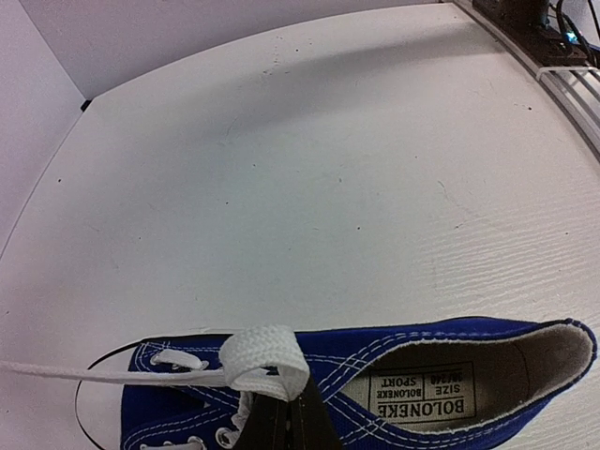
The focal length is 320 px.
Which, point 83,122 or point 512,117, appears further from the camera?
point 83,122

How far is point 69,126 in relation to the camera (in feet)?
1.794

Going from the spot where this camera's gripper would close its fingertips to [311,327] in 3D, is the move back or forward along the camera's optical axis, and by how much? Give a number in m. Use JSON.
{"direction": "forward", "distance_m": 0.081}

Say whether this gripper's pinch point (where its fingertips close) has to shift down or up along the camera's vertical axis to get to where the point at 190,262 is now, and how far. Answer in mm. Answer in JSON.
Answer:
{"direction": "up", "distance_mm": 20}

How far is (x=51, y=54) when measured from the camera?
0.485 metres

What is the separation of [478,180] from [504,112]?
0.091 m

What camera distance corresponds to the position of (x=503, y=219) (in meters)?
0.176

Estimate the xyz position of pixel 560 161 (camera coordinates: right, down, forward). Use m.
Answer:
(0.208, -0.044, 0.184)

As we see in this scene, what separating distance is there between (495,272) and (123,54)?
687 mm

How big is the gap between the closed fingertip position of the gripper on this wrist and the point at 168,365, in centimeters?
7.6

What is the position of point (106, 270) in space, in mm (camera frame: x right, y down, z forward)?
(-165, 46, 249)

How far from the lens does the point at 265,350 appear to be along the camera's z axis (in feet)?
0.213

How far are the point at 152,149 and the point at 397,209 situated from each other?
0.910ft

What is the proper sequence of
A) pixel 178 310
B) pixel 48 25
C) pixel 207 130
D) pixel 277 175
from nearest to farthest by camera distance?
pixel 178 310
pixel 277 175
pixel 207 130
pixel 48 25

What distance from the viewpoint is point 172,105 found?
15.37 inches

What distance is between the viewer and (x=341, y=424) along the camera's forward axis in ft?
0.289

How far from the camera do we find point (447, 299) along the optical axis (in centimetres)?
16.1

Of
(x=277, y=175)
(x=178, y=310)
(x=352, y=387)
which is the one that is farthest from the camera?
(x=277, y=175)

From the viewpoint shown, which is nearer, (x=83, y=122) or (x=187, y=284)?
(x=187, y=284)

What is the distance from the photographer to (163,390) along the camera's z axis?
0.128m

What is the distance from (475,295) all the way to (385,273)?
2.19 inches

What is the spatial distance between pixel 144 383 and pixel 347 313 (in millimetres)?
115

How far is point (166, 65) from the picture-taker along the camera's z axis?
54.9 centimetres

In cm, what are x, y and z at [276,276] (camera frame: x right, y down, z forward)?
(-1.0, 3.6, 20.1)

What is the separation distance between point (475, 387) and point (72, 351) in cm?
28.4

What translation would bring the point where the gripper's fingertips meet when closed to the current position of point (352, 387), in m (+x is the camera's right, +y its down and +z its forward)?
(0.029, 0.028, 0.042)
